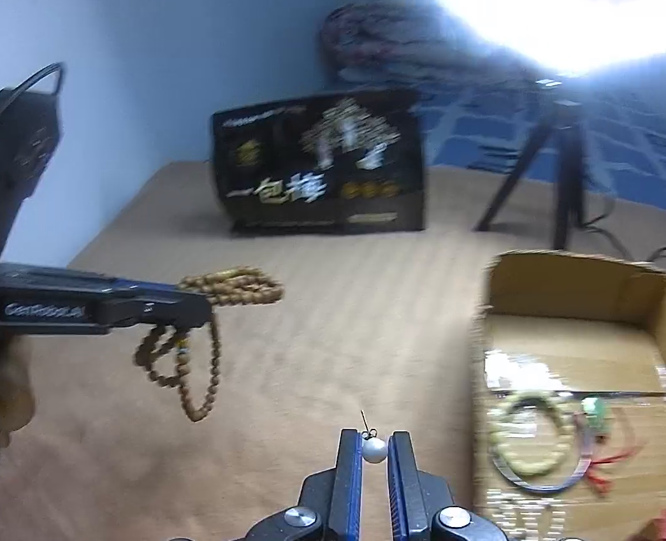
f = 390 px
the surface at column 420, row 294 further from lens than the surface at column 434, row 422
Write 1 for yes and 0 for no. 1
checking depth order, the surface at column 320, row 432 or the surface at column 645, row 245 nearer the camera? the surface at column 320, row 432
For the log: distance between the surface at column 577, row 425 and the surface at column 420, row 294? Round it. ~18 cm
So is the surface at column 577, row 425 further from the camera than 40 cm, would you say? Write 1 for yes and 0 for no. 0
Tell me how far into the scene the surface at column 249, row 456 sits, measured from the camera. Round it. ~25 cm
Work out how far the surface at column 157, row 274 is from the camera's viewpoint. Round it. ~45 cm
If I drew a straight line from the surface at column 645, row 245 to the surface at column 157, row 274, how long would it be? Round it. ~58 cm
